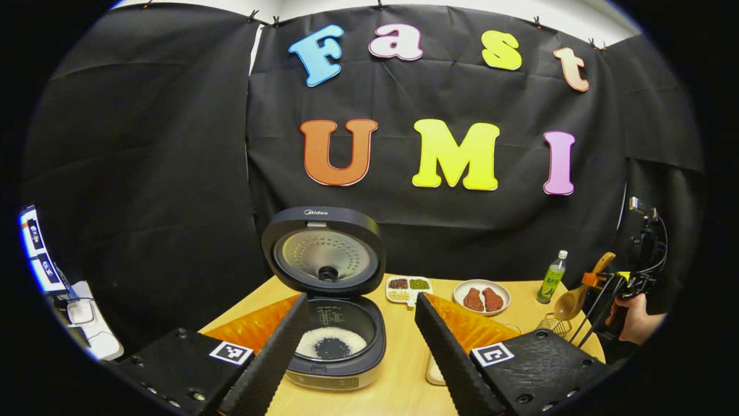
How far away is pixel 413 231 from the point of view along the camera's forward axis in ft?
2.885

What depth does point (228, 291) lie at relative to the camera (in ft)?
2.778

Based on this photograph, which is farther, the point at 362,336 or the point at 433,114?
the point at 433,114

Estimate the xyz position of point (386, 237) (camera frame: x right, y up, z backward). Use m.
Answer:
(0.067, -0.133, -0.902)

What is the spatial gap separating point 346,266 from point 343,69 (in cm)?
88.7

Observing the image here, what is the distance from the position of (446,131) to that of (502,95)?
0.314 m

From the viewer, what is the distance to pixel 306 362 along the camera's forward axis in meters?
0.287

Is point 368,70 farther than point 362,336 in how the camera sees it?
Yes

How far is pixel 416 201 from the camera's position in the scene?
2.847ft

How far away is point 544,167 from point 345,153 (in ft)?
2.677

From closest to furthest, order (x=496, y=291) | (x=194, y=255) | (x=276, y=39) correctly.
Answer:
1. (x=496, y=291)
2. (x=194, y=255)
3. (x=276, y=39)

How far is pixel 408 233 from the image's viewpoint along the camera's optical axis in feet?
2.901

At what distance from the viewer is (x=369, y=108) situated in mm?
839

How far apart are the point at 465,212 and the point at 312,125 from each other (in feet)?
2.420

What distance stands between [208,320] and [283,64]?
139.9 centimetres

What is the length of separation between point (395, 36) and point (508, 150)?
2.368 ft

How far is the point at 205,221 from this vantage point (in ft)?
2.489

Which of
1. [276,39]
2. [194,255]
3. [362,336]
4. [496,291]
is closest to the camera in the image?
[362,336]

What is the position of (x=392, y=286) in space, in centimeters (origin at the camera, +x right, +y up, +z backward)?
(7.5, -29.9, -72.7)

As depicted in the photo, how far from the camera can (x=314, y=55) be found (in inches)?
31.61

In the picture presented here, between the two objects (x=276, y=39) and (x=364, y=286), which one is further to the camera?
(x=276, y=39)

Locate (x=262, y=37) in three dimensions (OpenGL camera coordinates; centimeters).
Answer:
(-57.3, 100.2, -78.8)

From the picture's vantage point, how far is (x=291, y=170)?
3.042ft
